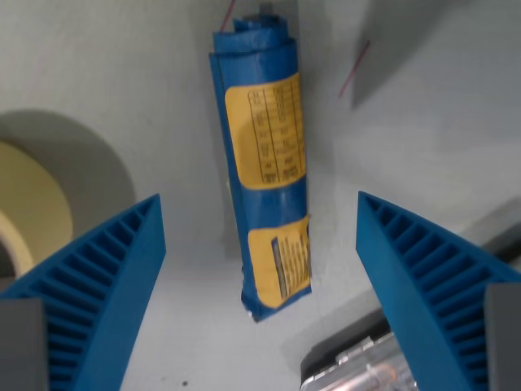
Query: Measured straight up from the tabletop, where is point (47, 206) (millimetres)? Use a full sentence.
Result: Point (47, 206) is 20 millimeters above the tabletop.
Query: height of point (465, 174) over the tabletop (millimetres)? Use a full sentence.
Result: Measured up from the tabletop, point (465, 174) is at 0 millimeters.
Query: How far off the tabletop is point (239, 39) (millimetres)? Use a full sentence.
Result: Relative to the tabletop, the height of point (239, 39) is 25 millimeters.
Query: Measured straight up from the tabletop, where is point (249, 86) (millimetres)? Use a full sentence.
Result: Point (249, 86) is 30 millimeters above the tabletop.
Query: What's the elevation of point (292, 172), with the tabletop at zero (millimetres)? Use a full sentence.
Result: Relative to the tabletop, the height of point (292, 172) is 28 millimeters.
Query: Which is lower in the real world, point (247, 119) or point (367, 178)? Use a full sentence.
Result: The one that's lower is point (367, 178).
